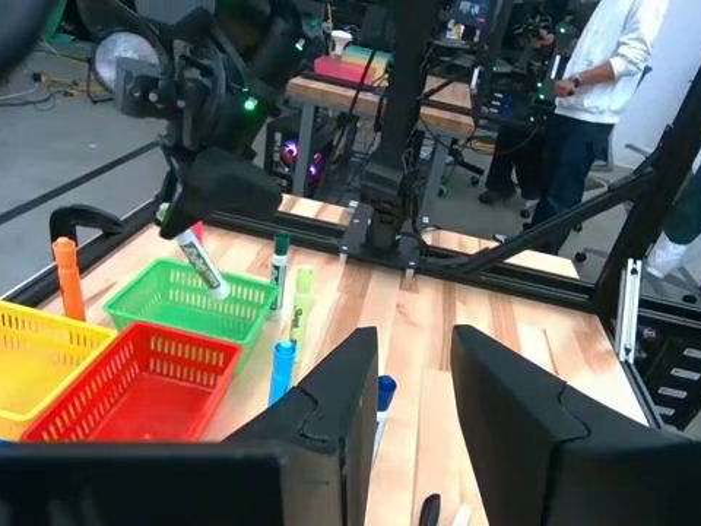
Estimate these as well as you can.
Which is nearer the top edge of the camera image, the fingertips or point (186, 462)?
the fingertips
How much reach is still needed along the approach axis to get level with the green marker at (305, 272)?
~0.356 m
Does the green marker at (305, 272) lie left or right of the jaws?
left
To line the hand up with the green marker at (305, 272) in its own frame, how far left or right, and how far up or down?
0.082 m to the left / 0.114 m down
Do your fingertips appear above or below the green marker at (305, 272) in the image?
below
